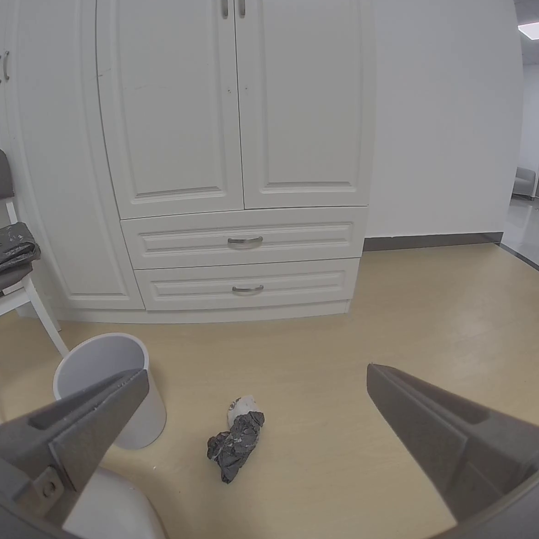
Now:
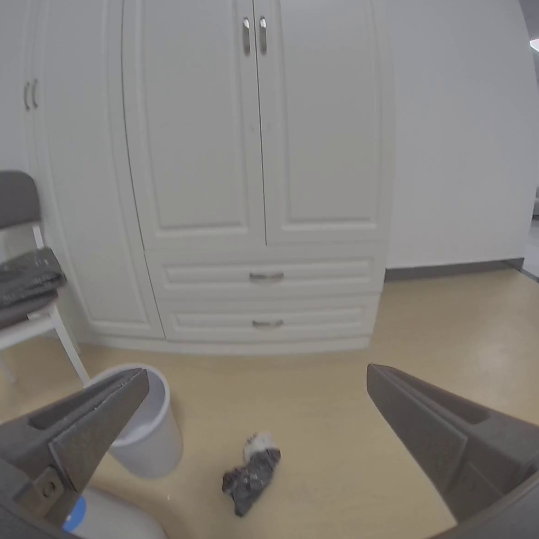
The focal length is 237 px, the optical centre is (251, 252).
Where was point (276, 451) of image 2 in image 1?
[259, 414]
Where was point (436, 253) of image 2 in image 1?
[415, 224]
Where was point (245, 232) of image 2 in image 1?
[223, 196]
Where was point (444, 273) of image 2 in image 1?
[422, 244]
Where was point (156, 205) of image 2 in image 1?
[131, 171]
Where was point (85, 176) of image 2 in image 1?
[58, 144]
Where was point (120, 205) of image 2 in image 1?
[94, 173]
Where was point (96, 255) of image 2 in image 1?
[71, 227]
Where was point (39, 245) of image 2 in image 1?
[13, 220]
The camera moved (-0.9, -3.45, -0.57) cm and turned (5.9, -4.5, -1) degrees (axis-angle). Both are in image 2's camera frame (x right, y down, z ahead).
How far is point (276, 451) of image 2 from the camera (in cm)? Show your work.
In image 1: (259, 414)
Lens distortion: too large to triangulate
Depth by eye ~ 47.3 cm
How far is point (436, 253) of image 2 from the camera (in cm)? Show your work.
In image 1: (415, 224)
Lens distortion: too large to triangulate
Depth by eye ~ 126.1 cm
